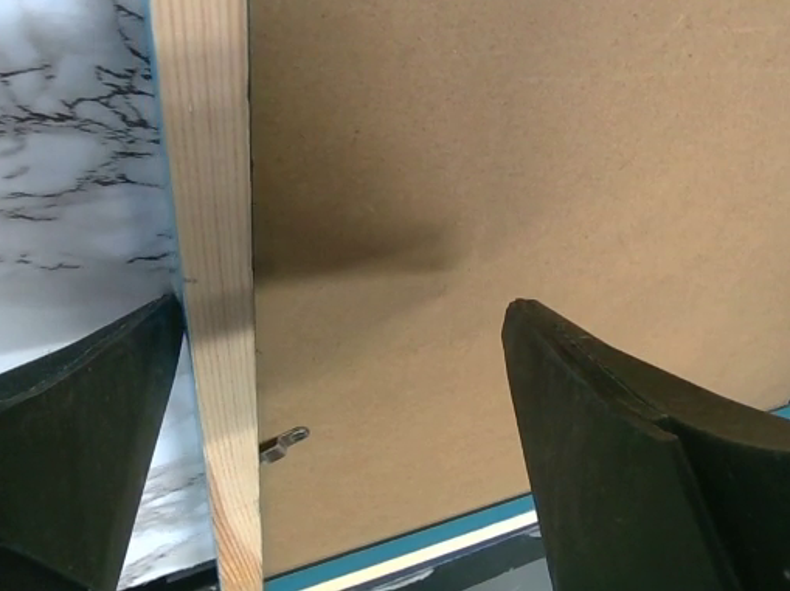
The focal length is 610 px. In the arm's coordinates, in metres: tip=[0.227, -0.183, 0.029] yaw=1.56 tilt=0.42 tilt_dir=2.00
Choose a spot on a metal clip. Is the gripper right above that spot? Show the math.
Metal clip: pixel (272, 449)
Going straight down, the gripper lands at: (327, 279)
Offset right in the picture ≈ -0.023 m
Offset up in the picture ≈ -0.069 m
Picture right, in the arm's axes = (cos(yaw), sin(yaw)) = (cos(1.56), sin(1.56)) = (0.011, 1.000)
Picture up, in the arm's axes = (-sin(yaw), cos(yaw)) = (-1.000, 0.011)
Move = offset right · picture right + offset up · picture up = -0.023 · (0.011, 1.000) + (-0.069) · (-1.000, 0.011) = (0.069, -0.024) m
Target = tip + move = (0.227, -0.183) + (0.069, -0.024) = (0.296, -0.207) m
Distance to move = √(0.069² + (-0.024)²) = 0.073 m
Lined up (within 0.02 m)? 0.073 ≥ 0.02, so no
